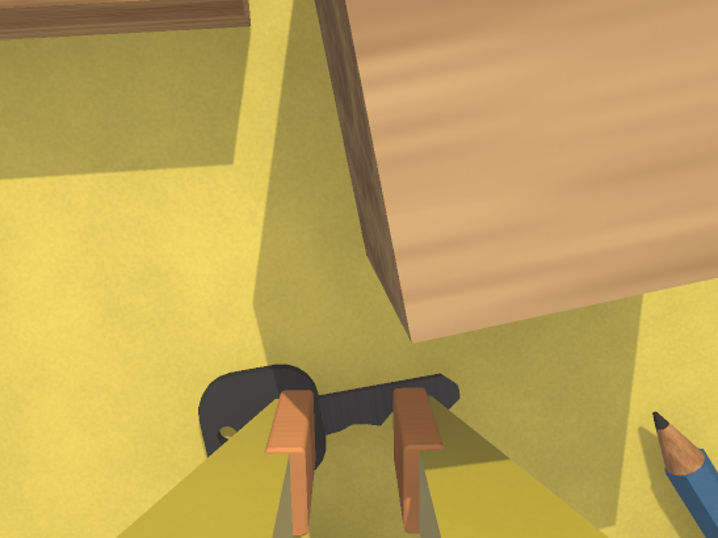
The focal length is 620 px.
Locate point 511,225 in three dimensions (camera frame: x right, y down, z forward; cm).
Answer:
(1.5, -0.4, 6.2)

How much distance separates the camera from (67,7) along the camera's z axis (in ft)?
0.297

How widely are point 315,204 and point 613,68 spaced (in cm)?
6.8

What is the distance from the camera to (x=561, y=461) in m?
0.133

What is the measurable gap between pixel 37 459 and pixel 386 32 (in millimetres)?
113

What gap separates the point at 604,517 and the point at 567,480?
13 millimetres

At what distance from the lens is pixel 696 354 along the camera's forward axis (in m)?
0.130

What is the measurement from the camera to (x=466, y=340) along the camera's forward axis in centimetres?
12.6

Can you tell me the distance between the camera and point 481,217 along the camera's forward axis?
6.2cm

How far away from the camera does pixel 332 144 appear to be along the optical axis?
0.118 metres

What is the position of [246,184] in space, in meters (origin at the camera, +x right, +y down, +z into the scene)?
(-0.022, -0.016, 0.118)

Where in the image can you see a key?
[330, 410]

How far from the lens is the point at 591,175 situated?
6.2cm

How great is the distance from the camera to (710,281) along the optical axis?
12.8 centimetres

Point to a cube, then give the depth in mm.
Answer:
(611, 125), 61 mm
